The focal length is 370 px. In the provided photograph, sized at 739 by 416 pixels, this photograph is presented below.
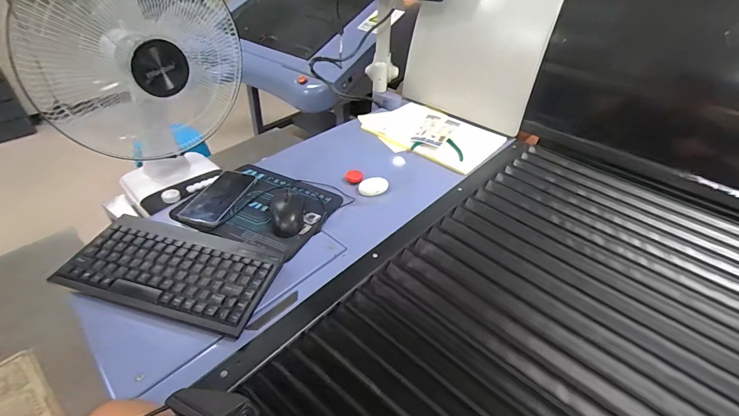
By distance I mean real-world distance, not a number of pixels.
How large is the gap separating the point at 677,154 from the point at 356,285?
5.001ft

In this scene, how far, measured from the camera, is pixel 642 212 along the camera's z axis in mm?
764

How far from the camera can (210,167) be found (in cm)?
120.0

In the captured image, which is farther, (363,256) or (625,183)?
(625,183)

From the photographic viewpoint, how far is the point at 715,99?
1287 millimetres

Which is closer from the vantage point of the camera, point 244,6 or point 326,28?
point 326,28

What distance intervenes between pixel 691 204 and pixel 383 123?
2.345 feet

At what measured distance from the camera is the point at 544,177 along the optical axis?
2.816 ft

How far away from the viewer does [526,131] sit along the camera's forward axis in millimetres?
970

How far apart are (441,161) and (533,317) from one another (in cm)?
41.2

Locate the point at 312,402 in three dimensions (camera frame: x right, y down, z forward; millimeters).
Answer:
(-68, 232, 439)

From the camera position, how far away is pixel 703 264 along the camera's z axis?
2.201 feet

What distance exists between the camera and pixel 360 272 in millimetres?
586

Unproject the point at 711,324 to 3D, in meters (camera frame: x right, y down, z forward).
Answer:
(0.526, 0.178, 0.565)

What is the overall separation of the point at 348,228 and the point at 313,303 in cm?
16.9

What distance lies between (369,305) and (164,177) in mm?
880

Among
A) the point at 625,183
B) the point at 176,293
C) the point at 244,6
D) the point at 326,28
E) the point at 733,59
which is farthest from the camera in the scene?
the point at 244,6

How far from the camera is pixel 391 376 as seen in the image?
1.561 feet

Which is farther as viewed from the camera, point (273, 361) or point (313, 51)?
point (313, 51)

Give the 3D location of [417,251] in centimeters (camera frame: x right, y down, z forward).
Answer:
(8.3, 7.6, 63.8)

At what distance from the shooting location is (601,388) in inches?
18.48

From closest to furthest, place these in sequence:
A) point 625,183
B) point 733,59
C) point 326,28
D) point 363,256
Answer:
point 363,256 < point 625,183 < point 733,59 < point 326,28

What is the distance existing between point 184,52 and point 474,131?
2.506 feet
